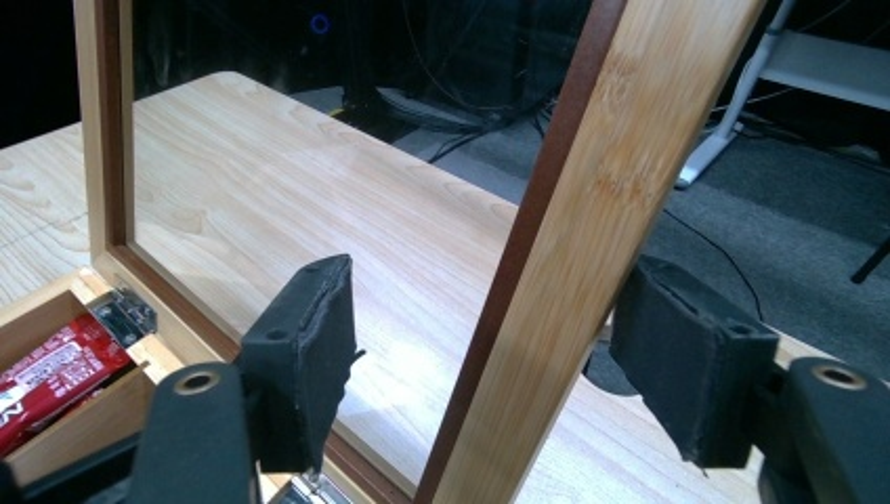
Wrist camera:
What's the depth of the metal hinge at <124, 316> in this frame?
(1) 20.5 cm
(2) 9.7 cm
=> (1)
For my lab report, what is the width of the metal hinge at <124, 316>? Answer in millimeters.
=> 21 mm
